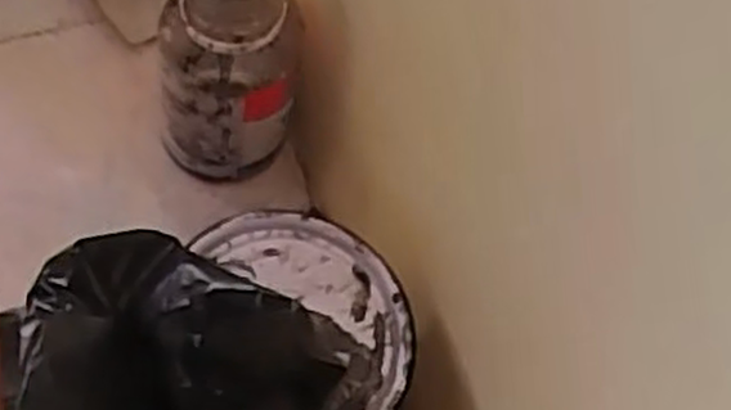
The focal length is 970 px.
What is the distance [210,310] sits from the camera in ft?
1.260

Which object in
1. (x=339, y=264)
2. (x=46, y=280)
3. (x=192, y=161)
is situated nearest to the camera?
(x=46, y=280)

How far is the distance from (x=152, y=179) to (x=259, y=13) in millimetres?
164

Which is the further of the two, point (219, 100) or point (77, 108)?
point (77, 108)

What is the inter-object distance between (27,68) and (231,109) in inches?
7.19

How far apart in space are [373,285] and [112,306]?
0.113 meters

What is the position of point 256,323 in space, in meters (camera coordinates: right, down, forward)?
(-0.041, 0.045, 0.370)

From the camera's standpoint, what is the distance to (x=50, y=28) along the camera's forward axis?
1.948 feet

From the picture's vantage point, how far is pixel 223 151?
52.2 cm

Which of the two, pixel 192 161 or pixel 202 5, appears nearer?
pixel 202 5

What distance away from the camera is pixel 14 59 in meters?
0.587

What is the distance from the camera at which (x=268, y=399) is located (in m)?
0.360

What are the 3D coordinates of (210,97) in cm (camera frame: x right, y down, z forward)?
(-7.6, -5.3, 47.4)

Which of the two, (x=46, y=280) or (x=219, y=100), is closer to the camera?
(x=46, y=280)

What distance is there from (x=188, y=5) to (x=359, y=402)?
0.192 m

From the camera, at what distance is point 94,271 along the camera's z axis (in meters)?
0.379

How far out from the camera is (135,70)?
587mm

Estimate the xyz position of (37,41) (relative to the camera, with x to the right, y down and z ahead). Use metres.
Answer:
(-0.208, -0.104, 0.592)

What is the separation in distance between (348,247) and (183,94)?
4.83 inches

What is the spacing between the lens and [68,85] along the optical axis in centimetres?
58.1

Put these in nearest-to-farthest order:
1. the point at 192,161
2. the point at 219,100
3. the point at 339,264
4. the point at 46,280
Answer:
1. the point at 46,280
2. the point at 339,264
3. the point at 219,100
4. the point at 192,161

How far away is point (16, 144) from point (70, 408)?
26.1cm

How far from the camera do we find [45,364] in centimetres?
34.9
